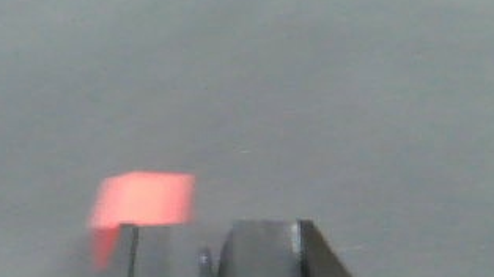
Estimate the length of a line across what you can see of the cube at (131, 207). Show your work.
Actual size ≈ 6.6 cm
Opposite edges: (90, 229), (192, 176)
Size in the image = √((192 − 90)² + (229 − 176)²) = 115 px
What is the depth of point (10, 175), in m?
0.452
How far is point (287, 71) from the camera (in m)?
0.526
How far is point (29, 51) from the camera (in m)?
0.551
